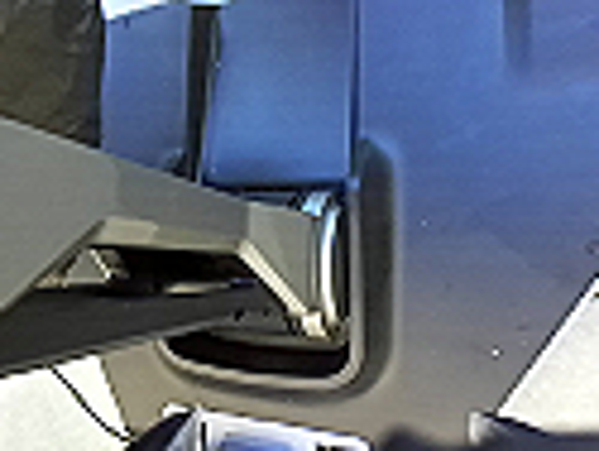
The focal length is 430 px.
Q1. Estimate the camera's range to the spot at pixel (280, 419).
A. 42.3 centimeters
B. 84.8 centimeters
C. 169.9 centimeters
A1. A. 42.3 centimeters

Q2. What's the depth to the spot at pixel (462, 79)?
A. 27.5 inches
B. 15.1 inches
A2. B. 15.1 inches

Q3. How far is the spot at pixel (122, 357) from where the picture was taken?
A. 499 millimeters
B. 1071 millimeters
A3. A. 499 millimeters

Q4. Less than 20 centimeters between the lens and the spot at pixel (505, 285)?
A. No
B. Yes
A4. A. No

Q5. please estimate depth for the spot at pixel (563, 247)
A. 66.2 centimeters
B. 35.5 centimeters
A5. B. 35.5 centimeters

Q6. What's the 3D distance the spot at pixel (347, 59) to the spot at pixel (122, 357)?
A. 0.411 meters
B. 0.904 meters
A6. A. 0.411 meters

